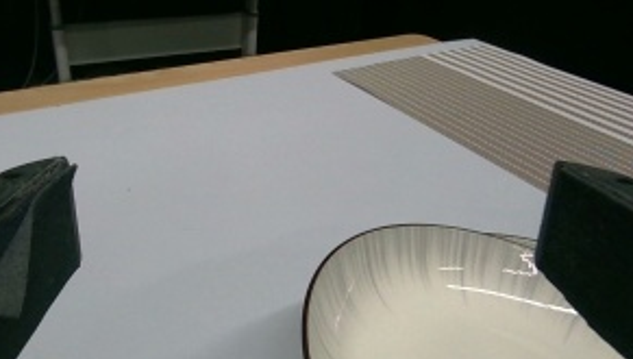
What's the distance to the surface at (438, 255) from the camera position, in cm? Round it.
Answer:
26 cm
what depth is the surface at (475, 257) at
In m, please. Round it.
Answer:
0.26 m
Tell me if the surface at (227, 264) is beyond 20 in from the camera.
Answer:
No
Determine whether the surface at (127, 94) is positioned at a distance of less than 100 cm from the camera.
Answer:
Yes
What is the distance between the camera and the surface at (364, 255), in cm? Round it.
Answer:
23 cm
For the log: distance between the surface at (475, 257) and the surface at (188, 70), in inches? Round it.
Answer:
16 in
